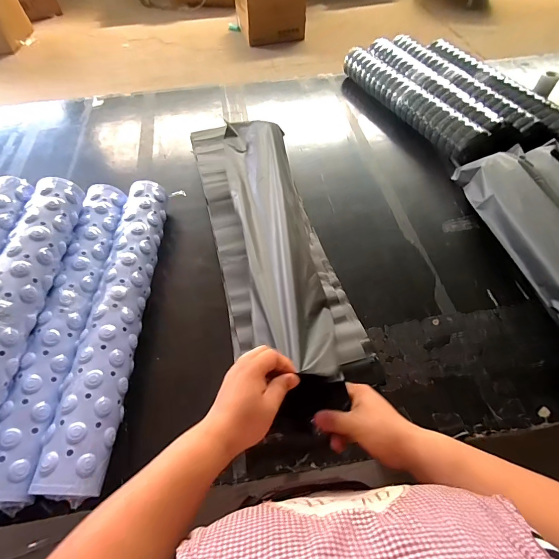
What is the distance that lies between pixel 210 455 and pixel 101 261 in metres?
0.492

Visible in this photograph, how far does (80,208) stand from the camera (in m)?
0.698

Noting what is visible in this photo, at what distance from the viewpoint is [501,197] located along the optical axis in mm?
756

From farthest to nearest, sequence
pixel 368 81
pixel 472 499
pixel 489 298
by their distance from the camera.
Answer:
pixel 368 81 > pixel 489 298 > pixel 472 499

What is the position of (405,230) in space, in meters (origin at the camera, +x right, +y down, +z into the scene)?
(0.299, -0.116, 0.787)

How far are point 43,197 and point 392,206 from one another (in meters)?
0.766

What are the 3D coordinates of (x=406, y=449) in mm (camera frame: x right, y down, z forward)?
(145, 195, 380)

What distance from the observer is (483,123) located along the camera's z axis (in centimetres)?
91.4

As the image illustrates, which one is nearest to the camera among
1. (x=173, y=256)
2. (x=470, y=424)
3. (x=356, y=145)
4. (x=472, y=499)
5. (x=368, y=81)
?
(x=472, y=499)

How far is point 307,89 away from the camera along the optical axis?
47.75 inches

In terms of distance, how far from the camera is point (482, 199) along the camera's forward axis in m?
0.781

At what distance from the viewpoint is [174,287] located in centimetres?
73.3

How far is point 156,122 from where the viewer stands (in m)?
1.072

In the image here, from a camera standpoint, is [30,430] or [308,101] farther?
[308,101]

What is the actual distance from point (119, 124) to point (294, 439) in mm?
1074

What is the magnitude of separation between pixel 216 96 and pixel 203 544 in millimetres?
1241

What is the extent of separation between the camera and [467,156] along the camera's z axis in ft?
2.988

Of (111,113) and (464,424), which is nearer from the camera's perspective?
(464,424)

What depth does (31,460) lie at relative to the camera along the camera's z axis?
0.464 m

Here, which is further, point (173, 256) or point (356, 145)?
point (356, 145)

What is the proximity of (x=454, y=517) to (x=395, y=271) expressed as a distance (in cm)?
51.9

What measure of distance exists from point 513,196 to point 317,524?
78.6 centimetres

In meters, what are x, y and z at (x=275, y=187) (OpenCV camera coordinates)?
(-0.009, -0.192, 0.692)
